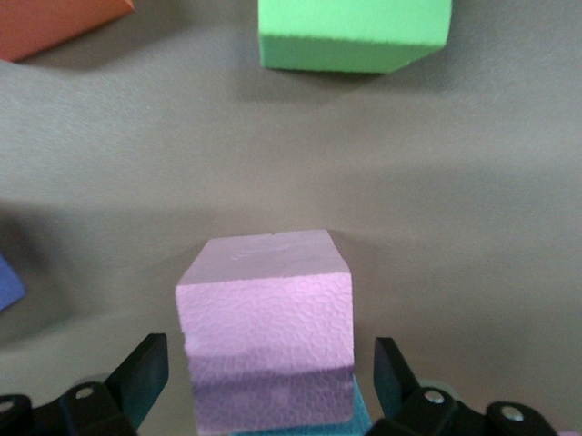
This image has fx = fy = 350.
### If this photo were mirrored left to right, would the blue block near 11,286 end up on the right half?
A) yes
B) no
A

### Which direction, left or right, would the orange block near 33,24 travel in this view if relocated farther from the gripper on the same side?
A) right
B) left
B

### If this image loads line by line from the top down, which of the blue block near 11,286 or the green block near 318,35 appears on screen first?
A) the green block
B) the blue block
A

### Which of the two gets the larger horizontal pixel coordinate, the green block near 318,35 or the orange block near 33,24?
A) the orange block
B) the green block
B

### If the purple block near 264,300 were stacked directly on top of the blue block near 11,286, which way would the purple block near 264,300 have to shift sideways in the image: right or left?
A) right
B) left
B

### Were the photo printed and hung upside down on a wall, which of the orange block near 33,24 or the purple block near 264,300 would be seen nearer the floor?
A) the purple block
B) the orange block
B

